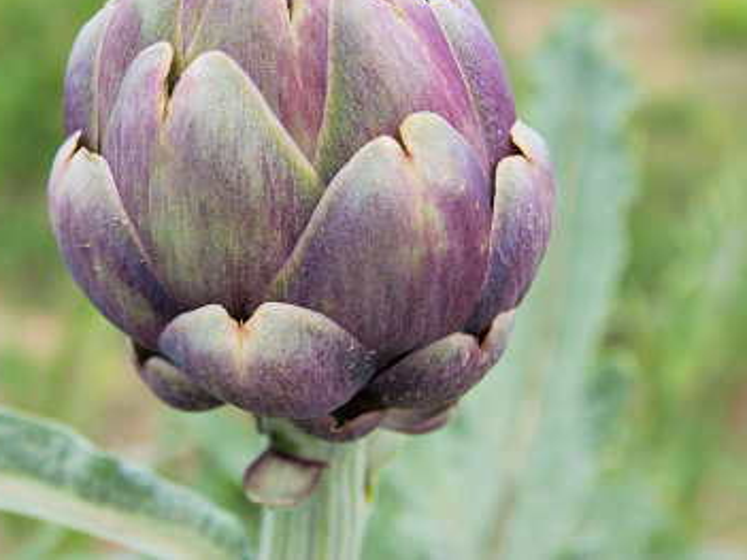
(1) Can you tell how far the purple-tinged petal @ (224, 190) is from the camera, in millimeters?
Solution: 335 millimeters
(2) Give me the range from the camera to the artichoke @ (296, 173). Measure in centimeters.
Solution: 33.4 centimeters
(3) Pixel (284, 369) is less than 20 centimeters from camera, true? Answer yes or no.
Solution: No
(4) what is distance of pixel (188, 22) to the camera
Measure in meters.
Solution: 0.344 meters
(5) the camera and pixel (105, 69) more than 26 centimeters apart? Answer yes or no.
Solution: Yes
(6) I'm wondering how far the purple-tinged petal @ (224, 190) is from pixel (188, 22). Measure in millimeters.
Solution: 32 millimeters
